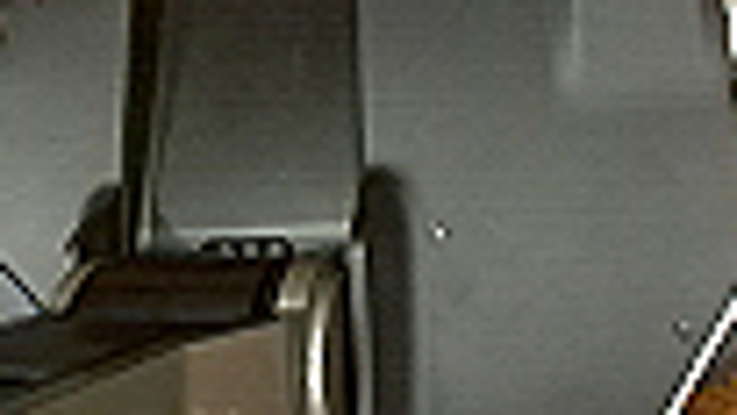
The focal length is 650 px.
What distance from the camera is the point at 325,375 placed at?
1.143 ft

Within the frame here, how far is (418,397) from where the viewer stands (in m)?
0.389

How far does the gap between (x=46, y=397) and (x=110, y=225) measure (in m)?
0.309

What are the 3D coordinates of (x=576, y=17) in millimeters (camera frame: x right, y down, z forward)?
(126, -116, 393)

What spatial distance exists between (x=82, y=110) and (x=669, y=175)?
1.378ft

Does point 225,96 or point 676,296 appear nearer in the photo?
point 676,296

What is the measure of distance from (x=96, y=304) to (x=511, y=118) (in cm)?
26.1

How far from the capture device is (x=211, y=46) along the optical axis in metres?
0.496

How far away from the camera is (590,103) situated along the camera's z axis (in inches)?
15.30

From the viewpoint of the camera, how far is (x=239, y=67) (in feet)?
1.592

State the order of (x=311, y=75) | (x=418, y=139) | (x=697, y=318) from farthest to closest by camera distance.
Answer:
(x=311, y=75) → (x=418, y=139) → (x=697, y=318)

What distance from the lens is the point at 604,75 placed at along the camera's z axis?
15.26 inches

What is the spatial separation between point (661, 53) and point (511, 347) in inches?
7.57

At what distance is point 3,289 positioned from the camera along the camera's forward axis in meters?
0.505

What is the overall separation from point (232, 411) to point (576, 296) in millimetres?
205

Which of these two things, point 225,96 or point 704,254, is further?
point 225,96

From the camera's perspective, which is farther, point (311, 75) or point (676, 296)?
point (311, 75)

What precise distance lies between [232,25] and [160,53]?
0.216 feet

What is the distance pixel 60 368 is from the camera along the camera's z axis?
0.227 metres

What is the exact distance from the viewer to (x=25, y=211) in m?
0.505

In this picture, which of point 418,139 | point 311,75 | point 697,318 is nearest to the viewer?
point 697,318

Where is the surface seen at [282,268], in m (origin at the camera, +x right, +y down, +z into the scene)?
(-0.047, 0.033, 0.356)

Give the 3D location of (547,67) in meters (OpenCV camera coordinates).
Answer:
(0.109, -0.086, 0.396)
